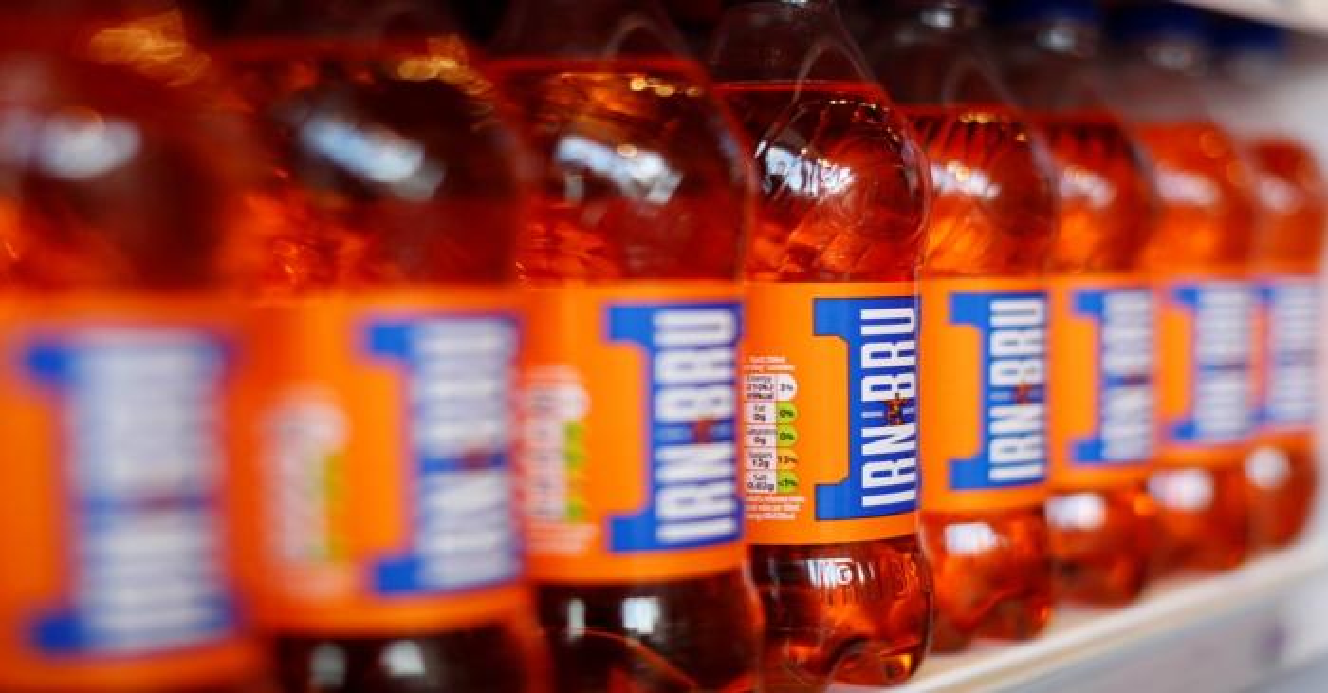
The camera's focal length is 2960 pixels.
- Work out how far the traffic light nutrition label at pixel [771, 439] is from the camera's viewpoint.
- 87.1 centimeters
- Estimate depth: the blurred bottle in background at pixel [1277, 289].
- 116.8 centimeters
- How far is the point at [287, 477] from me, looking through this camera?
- 72.9 centimeters
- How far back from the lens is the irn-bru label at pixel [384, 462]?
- 73.5 centimeters
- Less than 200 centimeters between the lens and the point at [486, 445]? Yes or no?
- yes
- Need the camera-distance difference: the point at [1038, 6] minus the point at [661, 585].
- 23.2 centimeters
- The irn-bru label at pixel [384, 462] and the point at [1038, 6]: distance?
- 39.8 centimeters
